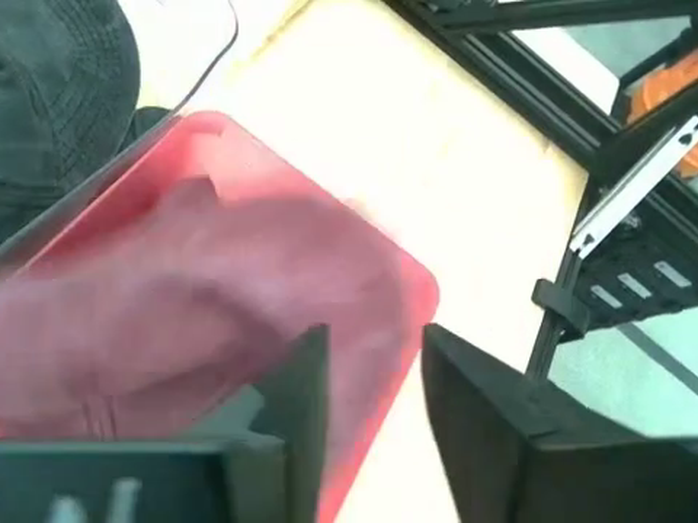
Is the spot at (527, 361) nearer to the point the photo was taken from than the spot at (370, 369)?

no

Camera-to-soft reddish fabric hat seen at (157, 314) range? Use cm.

24.7

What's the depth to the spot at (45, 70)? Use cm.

21.7

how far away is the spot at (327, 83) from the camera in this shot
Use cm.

40.7

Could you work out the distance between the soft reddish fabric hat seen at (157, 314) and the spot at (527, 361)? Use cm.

28.7

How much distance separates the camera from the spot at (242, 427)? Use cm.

6.0

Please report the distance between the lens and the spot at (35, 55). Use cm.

21.4

